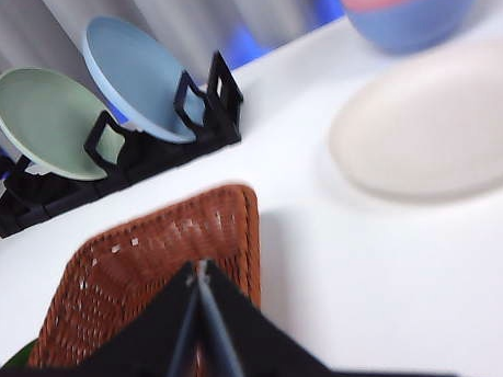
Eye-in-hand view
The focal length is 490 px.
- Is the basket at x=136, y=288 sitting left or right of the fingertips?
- Left
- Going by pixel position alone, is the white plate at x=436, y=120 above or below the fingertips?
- Above
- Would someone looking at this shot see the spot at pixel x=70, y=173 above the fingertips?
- Yes
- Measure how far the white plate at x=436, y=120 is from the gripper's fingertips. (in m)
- 0.407 m
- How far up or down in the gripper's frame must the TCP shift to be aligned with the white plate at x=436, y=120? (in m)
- Down by 0.043 m
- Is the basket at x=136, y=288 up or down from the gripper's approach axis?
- Down
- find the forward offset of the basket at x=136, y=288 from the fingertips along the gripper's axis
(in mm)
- 297 mm
